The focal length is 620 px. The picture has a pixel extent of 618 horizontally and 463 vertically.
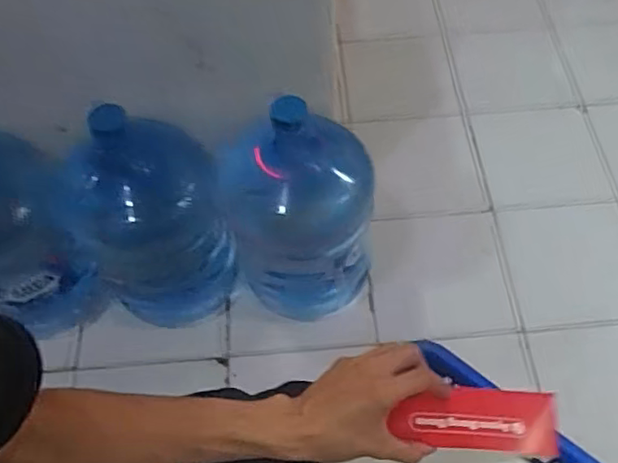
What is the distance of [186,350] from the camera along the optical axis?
1.28m

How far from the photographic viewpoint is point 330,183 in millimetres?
1016

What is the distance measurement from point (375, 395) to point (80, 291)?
89.7 cm

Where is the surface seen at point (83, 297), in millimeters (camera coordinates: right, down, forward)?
(-450, 133, 1259)

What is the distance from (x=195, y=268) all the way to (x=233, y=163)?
22.3cm

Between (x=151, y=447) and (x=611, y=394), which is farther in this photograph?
(x=611, y=394)

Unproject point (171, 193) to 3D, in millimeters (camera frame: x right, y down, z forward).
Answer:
(-222, -61, 1018)

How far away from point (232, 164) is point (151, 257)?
25.0 centimetres

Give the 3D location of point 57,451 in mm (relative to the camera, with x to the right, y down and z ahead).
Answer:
(-185, 162, 459)

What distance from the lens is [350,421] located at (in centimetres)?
51.2

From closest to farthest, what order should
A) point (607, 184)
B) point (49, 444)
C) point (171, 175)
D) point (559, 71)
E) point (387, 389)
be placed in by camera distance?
point (49, 444)
point (387, 389)
point (171, 175)
point (607, 184)
point (559, 71)

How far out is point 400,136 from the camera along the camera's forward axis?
5.092 feet

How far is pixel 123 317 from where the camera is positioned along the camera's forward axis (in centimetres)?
127.3

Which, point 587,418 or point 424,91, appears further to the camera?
point 424,91

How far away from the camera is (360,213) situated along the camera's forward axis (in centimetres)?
104.1

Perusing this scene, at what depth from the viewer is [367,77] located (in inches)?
63.44

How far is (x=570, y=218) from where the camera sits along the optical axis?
132.8cm

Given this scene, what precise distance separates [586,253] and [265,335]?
0.70 meters

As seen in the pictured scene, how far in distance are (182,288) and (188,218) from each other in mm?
188

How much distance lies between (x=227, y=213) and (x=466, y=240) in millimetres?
520

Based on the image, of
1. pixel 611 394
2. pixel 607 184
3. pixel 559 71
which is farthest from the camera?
pixel 559 71

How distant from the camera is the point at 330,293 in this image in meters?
1.17

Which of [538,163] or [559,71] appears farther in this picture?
[559,71]
